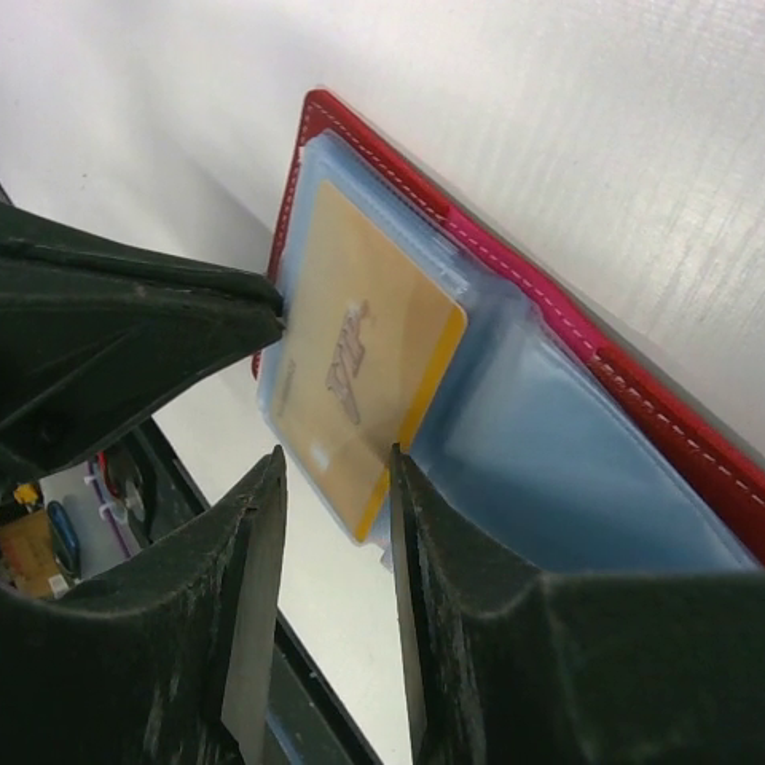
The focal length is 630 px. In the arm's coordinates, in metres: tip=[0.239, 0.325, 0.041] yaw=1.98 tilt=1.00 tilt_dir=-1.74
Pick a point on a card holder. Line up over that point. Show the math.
Card holder: at (552, 439)
Going straight down, the gripper lands at: (381, 451)
Error right in the picture ≈ 0.045 m
Error up in the picture ≈ 0.020 m
Picture right, in the arm's axes = (cos(yaw), sin(yaw)) = (cos(1.98), sin(1.98)) = (-0.398, 0.917)
Picture up, in the arm's axes = (-sin(yaw), cos(yaw)) = (-0.917, -0.398)
Move = error right × picture right + error up × picture up = 0.045 × (-0.398, 0.917) + 0.020 × (-0.917, -0.398) = (-0.036, 0.033) m
Goal = tip + move = (0.239, 0.325) + (-0.036, 0.033) = (0.203, 0.358) m
Length of the move = √((-0.036)² + 0.033²) = 0.049 m
Lined up before the move (within 0.02 m)? 0.049 ≥ 0.02, so no
